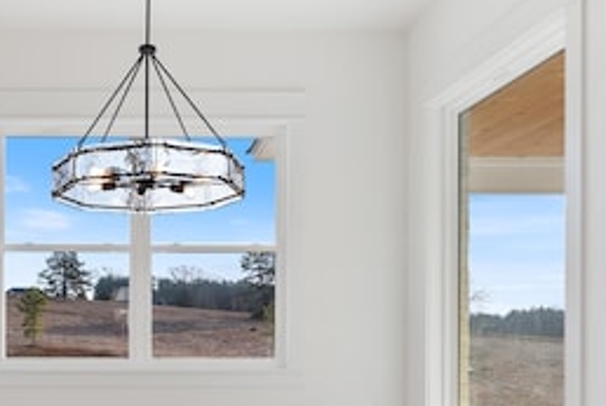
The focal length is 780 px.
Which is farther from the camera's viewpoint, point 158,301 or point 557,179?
point 158,301

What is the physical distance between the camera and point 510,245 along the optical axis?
380cm

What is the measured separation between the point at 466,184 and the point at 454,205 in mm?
123

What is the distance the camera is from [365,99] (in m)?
4.79

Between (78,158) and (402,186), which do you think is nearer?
(78,158)

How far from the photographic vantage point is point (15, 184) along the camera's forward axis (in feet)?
14.6

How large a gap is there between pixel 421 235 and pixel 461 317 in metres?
0.51

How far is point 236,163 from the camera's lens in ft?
8.38

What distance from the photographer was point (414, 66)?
473 cm

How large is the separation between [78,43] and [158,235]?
119 cm

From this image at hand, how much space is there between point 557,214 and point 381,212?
4.53 feet

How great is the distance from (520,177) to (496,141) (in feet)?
0.96

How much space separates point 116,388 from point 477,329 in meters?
1.95

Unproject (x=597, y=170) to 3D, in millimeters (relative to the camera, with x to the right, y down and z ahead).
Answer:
(971, -89, 2982)

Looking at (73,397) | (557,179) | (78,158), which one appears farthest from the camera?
(73,397)

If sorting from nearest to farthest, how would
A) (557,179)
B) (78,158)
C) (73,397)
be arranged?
(78,158) → (557,179) → (73,397)

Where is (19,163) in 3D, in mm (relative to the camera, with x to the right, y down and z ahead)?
(-1671, -250, 4462)

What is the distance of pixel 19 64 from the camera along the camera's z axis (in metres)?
4.36

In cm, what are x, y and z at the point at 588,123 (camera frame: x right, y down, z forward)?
(96, -25, 306)

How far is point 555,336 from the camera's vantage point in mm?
3338

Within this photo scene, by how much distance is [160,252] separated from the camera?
456 centimetres

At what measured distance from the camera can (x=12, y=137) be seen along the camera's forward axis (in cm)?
446
